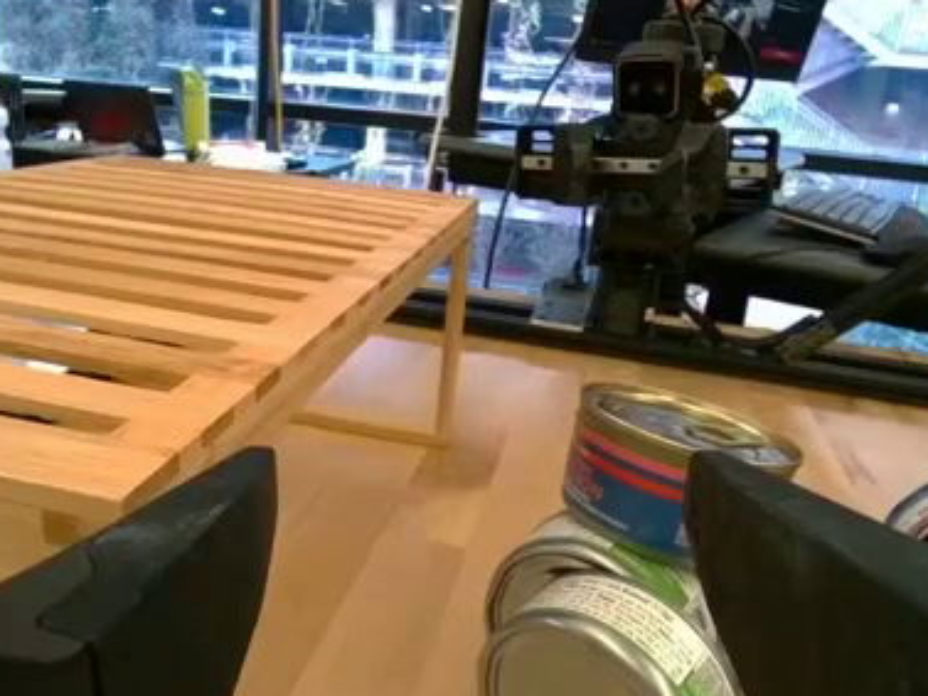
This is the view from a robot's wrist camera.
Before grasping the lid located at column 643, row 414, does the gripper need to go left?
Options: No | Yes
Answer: No
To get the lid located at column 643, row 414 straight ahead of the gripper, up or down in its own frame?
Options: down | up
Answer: down
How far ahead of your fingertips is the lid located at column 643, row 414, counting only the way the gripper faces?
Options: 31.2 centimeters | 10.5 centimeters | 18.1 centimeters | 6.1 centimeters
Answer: 18.1 centimeters
